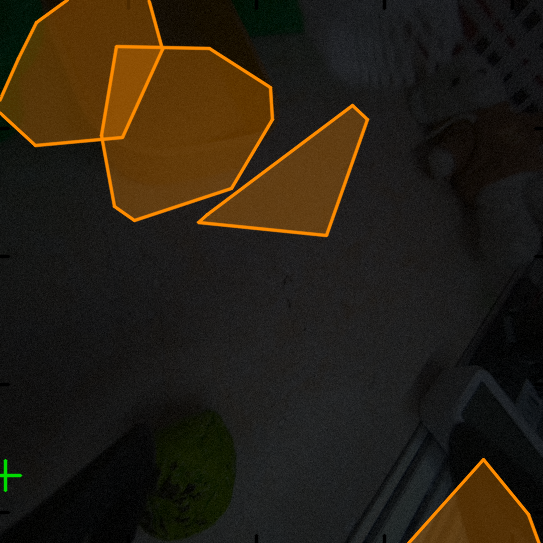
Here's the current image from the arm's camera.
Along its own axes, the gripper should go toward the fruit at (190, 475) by 6.5 cm left and 9.3 cm down.
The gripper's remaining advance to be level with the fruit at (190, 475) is 4.6 cm.
